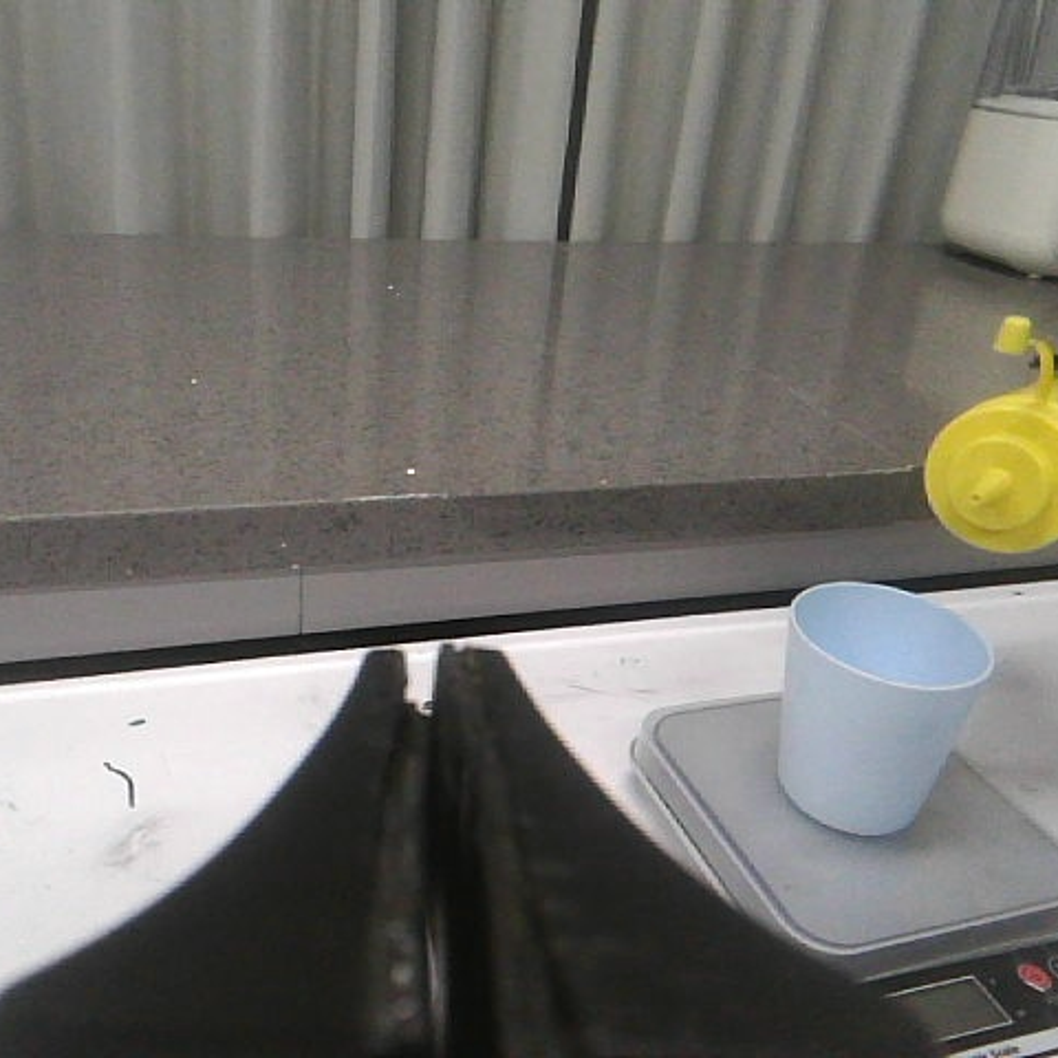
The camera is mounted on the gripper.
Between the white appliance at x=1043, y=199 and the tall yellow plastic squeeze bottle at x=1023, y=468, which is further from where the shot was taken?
white appliance

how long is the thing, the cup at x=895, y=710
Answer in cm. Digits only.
10.1

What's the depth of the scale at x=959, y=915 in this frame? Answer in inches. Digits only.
16.3

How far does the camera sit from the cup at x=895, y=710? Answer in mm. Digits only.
407

